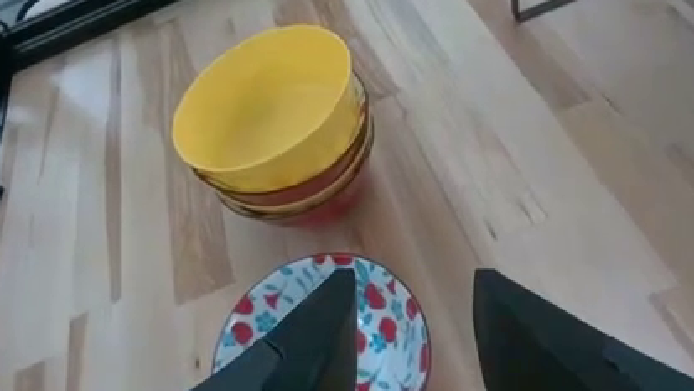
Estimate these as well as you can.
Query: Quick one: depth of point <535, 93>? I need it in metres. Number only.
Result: 0.413
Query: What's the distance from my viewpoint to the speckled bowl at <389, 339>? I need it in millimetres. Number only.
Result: 314
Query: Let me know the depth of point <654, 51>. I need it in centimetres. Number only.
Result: 40.3
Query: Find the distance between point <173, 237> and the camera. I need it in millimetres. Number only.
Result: 438
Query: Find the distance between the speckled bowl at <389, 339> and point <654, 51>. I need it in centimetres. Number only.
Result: 29.7
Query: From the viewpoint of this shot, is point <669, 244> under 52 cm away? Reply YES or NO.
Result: YES
